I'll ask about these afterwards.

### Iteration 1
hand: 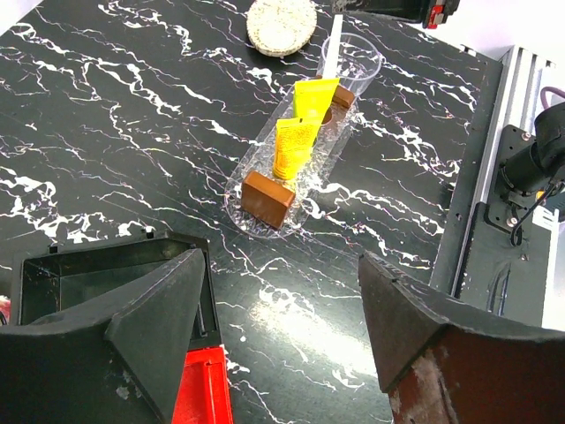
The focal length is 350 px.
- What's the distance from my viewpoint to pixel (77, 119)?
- approx. 46.7 cm
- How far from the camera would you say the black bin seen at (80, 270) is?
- approx. 38.2 cm
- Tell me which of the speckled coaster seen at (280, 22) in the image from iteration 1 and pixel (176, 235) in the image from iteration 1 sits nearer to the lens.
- pixel (176, 235) in the image from iteration 1
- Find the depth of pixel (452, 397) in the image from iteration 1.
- approx. 6.9 cm

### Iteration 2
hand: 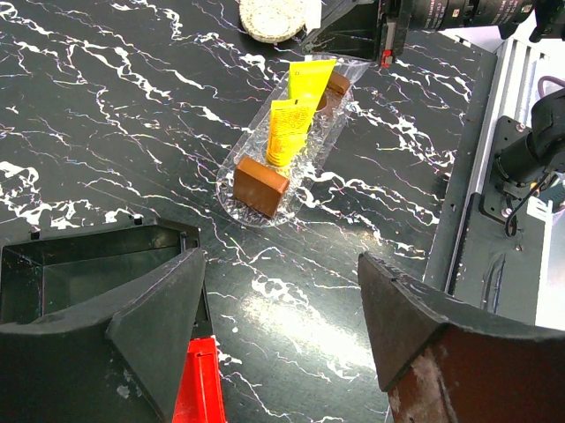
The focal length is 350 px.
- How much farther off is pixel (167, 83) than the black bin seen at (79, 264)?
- approx. 10.9 cm
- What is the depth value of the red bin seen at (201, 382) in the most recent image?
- approx. 32.2 cm
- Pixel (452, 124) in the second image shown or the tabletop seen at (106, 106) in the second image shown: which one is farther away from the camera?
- pixel (452, 124) in the second image shown

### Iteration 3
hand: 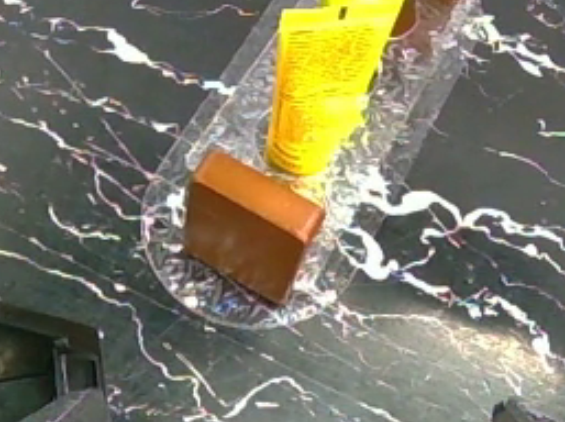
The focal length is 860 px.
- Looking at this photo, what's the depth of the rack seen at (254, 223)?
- approx. 38.1 cm
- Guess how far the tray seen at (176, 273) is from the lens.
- approx. 44.0 cm
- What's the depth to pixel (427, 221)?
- approx. 47.9 cm

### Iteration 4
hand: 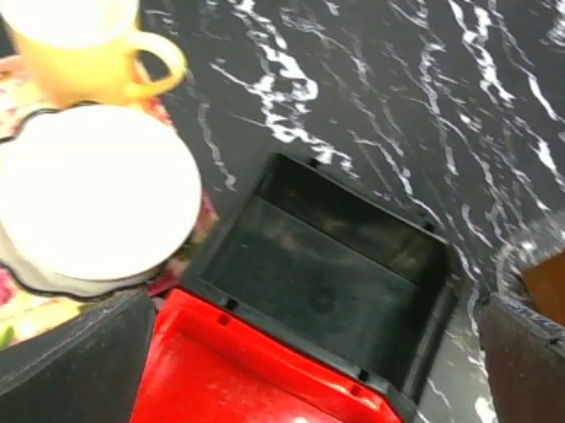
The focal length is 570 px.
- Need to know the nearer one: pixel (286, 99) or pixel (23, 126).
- pixel (23, 126)
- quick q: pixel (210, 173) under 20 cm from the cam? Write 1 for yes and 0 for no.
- 0
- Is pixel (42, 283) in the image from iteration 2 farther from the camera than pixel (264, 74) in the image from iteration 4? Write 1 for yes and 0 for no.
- 0
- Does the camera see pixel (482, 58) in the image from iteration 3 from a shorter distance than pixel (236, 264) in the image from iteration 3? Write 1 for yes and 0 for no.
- 0
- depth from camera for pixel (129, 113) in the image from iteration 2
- approx. 45.9 cm
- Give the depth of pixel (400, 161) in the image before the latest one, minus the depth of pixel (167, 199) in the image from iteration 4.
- 13.5 cm
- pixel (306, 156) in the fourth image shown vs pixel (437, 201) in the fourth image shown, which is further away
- pixel (437, 201) in the fourth image shown
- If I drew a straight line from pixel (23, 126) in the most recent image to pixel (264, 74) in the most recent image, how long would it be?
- approx. 20.3 cm
